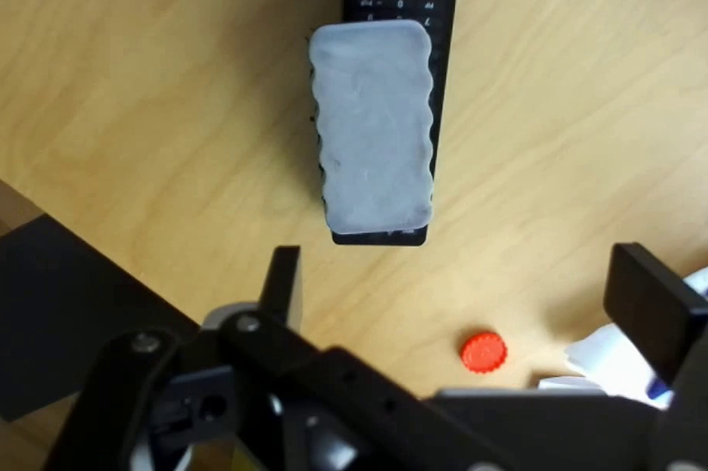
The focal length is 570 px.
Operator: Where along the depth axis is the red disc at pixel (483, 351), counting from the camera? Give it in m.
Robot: I'd estimate 0.390 m.
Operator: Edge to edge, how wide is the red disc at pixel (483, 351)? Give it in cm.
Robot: I'd estimate 3.2 cm.
